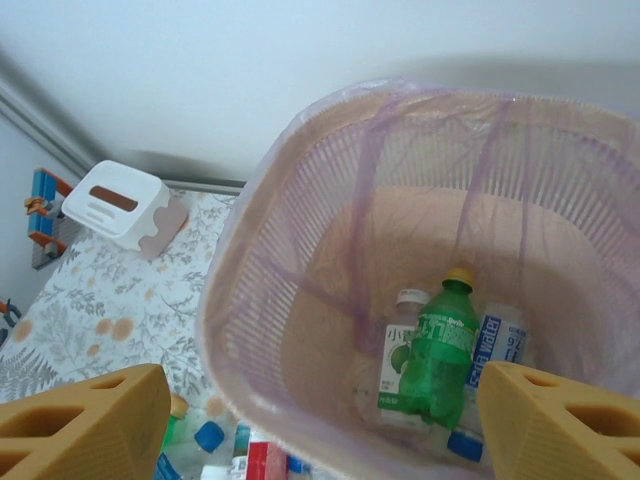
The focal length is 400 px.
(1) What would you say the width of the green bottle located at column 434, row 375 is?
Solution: Approximately 57 millimeters.
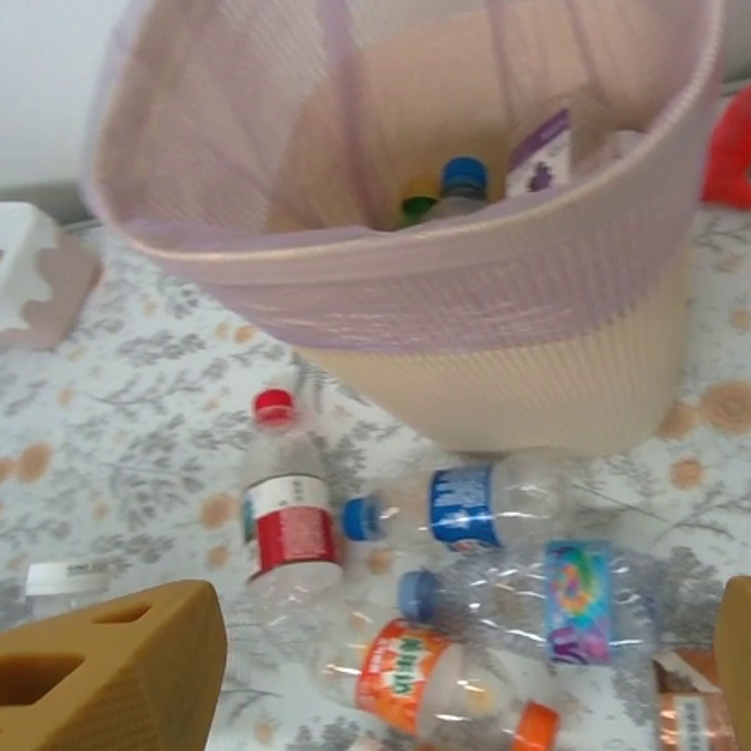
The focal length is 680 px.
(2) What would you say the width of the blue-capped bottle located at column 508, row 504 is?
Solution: Approximately 54 millimeters.
